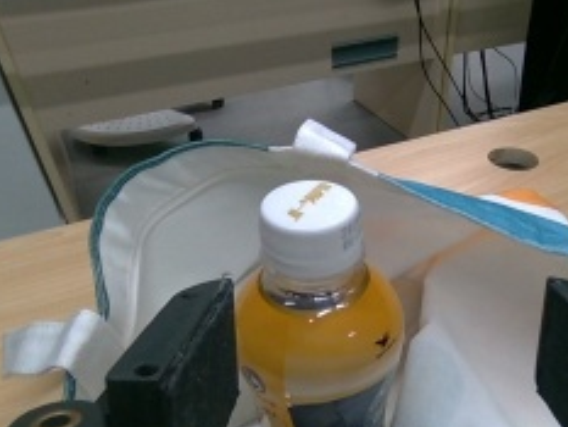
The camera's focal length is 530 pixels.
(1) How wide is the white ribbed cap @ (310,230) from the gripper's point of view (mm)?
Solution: 28 millimeters
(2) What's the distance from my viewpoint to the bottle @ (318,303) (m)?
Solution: 0.160 meters
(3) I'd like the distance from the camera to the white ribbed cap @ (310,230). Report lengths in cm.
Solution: 14.5 centimeters
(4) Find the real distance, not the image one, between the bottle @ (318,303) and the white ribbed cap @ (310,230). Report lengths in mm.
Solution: 26 millimeters
